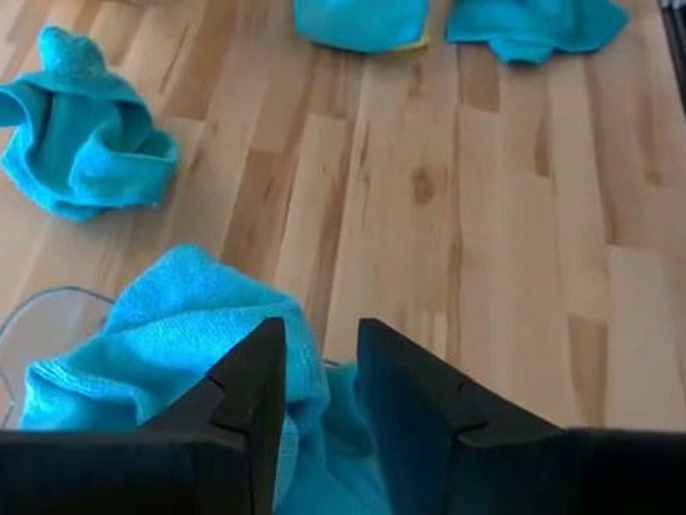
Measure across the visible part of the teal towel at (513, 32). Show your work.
True size ≈ 18.1 cm
Endpoints: (446, 32), (618, 32)
Apparent size = 618 − 446 = 172 px
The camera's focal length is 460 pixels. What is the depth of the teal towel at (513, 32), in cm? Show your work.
Distance = focal length × true size ÷ apparent size = 460 × 18.1 ÷ 172 = 48.4 cm
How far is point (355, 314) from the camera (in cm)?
34.6
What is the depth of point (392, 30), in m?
0.435
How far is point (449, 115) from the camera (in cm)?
43.1
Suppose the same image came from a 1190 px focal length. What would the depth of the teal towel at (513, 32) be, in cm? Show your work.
Distance = focal length × true size ÷ apparent size = 1190 × 18.1 ÷ 172 = 125.2 cm
